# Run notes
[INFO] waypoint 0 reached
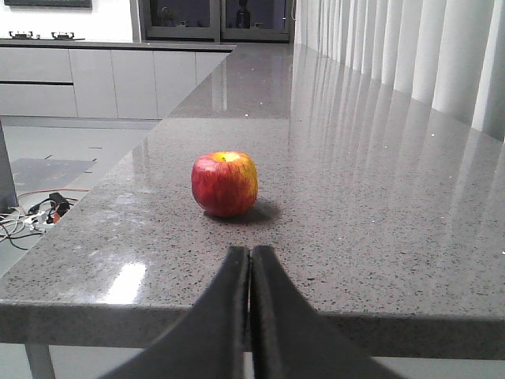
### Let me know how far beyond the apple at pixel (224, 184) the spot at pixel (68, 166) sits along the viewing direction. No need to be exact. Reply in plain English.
Along the optical axis, the spot at pixel (68, 166) lies beyond the apple at pixel (224, 184) by 263 cm.

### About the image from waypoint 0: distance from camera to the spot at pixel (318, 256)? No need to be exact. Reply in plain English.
As far as I can tell, the spot at pixel (318, 256) is 35 cm from the camera.

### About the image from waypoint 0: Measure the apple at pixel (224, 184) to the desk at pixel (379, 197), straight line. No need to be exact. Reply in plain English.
distance from the apple at pixel (224, 184) to the desk at pixel (379, 197) is roughly 21 cm

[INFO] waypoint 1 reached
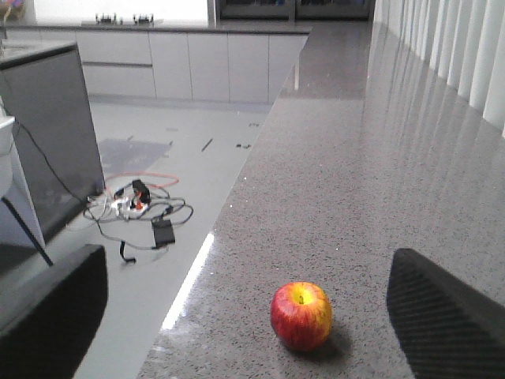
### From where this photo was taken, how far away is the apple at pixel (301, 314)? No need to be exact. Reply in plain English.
The range from the camera to the apple at pixel (301, 314) is 43 cm.

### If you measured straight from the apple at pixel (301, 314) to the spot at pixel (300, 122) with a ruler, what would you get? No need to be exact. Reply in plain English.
The vector from the apple at pixel (301, 314) to the spot at pixel (300, 122) has a length of 85 cm.

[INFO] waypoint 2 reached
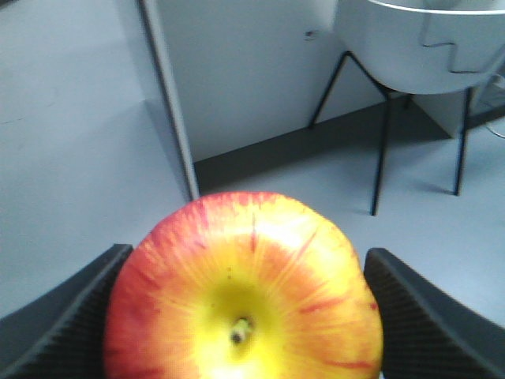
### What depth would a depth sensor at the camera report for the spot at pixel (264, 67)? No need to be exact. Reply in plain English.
The distance from the camera to the spot at pixel (264, 67) is 140 cm.

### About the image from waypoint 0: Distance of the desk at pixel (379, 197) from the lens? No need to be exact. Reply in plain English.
The camera sees the desk at pixel (379, 197) at a depth of 48 cm.

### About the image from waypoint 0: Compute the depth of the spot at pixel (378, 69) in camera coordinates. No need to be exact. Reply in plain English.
Measured from the camera, the spot at pixel (378, 69) is 153 cm away.

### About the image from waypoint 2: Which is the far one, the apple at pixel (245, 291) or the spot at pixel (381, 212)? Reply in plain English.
Between the apple at pixel (245, 291) and the spot at pixel (381, 212), the object deeper in the scene is the spot at pixel (381, 212).

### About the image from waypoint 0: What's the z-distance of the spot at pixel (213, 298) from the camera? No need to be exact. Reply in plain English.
The estimated depth of the spot at pixel (213, 298) from the camera is 9 cm.

